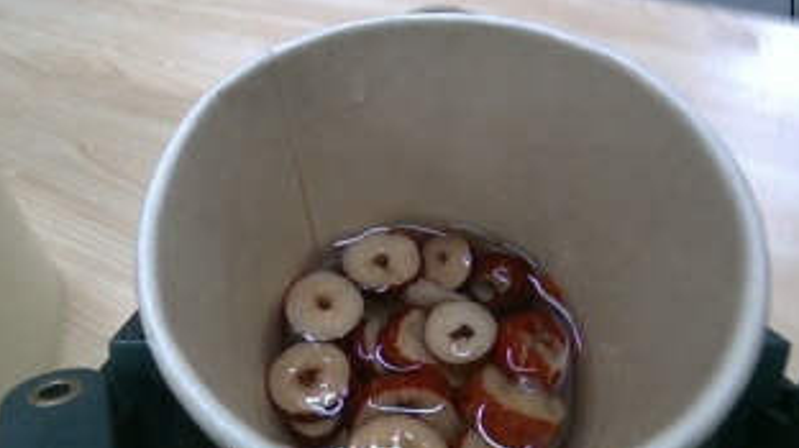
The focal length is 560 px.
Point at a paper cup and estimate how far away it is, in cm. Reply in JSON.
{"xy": [451, 136], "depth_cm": 12.0}
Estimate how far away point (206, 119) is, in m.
0.084
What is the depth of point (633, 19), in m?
0.312
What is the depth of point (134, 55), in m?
0.288
